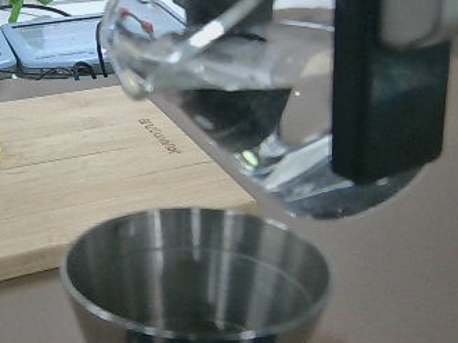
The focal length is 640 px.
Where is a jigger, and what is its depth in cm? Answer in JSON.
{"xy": [198, 303], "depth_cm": 20.4}
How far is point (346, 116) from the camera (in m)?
0.115
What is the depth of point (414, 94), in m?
0.113
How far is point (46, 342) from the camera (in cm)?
35.3
